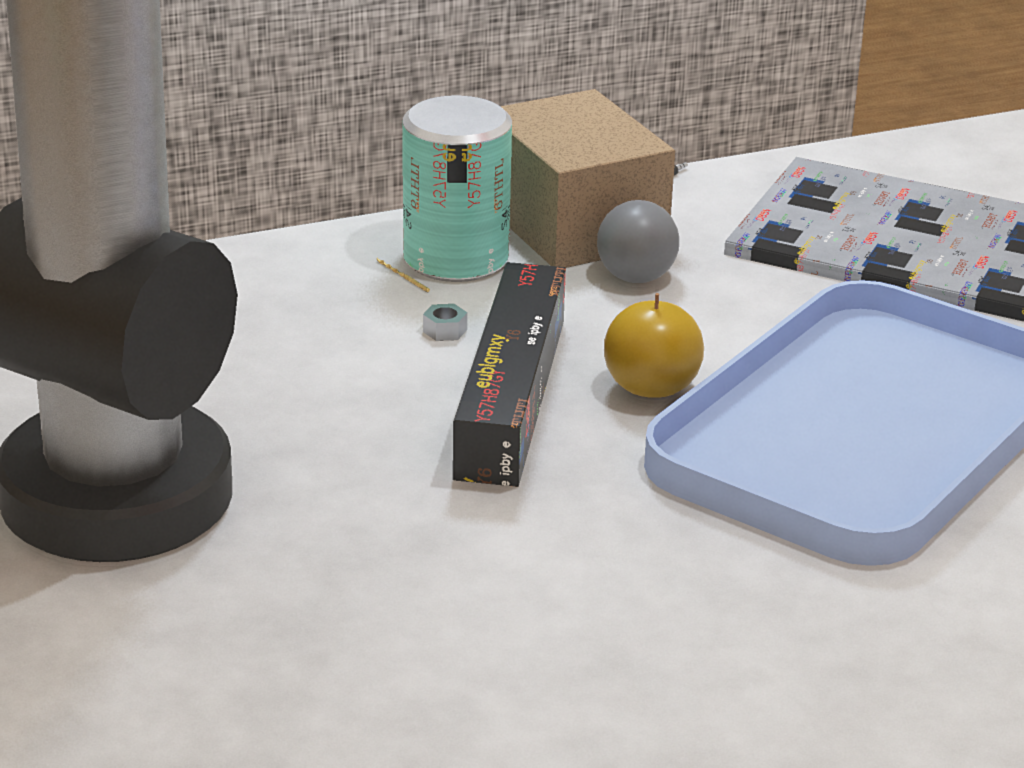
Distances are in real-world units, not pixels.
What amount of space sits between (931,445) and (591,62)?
0.76 metres

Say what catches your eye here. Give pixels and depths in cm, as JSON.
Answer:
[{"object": "ball", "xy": [638, 241], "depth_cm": 153.7}]

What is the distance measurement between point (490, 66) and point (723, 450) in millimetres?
726

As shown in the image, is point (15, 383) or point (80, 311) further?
point (15, 383)

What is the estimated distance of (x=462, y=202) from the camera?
153.4cm

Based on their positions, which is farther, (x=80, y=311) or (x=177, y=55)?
(x=177, y=55)

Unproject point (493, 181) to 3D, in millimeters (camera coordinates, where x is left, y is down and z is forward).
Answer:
(12, -136, 1536)

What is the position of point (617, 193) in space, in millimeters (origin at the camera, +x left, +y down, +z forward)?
(-73, -132, 1579)

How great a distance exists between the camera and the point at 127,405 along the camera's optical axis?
1.22 m

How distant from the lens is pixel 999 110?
12.887 feet

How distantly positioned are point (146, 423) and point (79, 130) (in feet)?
0.60

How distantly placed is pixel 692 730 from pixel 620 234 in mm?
471

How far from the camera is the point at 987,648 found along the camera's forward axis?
122.4 cm

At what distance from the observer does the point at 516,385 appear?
1368 millimetres

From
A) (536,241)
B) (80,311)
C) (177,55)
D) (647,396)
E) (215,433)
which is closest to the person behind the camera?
(80,311)

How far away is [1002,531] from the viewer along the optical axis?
4.332 ft

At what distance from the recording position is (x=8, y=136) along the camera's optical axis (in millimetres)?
1875

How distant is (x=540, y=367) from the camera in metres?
1.41
